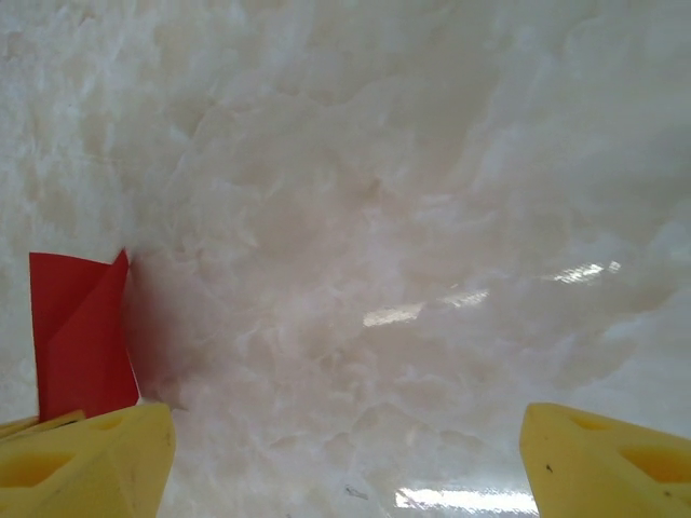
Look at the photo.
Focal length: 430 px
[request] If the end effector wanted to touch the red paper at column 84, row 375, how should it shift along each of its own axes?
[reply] 16.0cm to the left, then 10.1cm down, then 13.5cm forward.
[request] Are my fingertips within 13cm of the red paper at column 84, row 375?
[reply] No.
